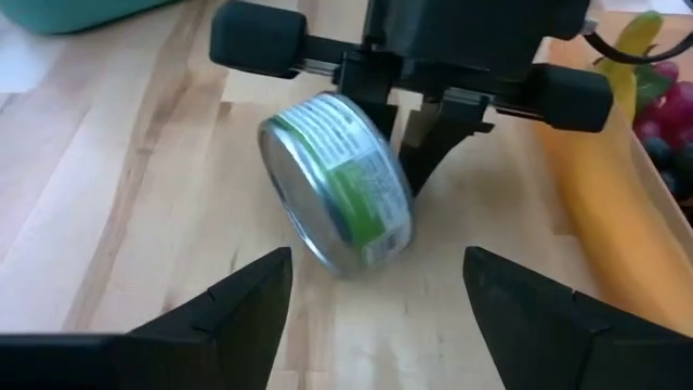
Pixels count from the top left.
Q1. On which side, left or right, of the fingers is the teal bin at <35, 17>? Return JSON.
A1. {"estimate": "left"}

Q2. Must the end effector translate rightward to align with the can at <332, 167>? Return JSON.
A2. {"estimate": false}

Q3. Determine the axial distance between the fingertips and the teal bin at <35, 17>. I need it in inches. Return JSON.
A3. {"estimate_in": 7.6}

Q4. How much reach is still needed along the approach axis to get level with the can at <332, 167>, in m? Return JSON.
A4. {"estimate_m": 0.025}

